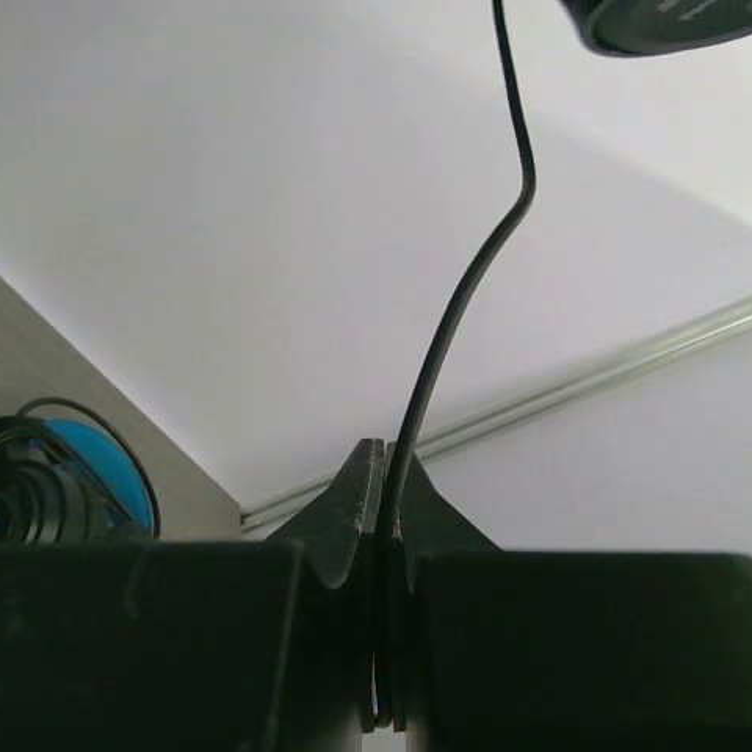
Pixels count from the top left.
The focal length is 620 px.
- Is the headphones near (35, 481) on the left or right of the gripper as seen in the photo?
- Left.
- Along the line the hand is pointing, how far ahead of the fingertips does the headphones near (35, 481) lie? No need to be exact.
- Approx. 12 cm.
